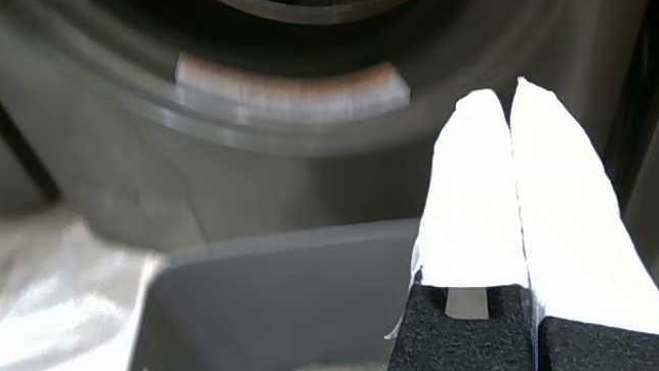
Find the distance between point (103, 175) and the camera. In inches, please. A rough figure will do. 33
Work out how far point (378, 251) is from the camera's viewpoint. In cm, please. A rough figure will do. 62
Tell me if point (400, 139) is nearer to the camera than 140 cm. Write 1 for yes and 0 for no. 1
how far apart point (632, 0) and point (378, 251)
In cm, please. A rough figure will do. 31
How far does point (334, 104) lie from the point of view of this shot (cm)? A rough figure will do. 66
